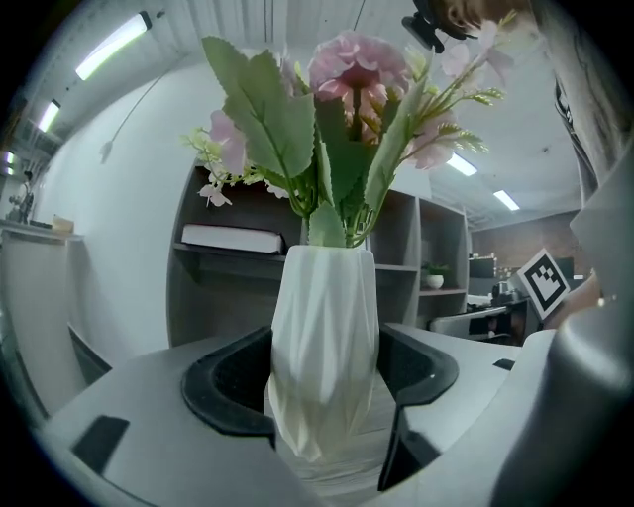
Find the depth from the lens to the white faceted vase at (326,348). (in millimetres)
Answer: about 80 mm
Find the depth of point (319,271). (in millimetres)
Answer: about 89 mm
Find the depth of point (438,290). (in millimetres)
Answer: about 438 mm
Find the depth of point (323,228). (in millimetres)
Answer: about 100 mm
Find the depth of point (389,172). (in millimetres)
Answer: about 90 mm
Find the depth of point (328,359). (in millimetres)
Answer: about 79 mm
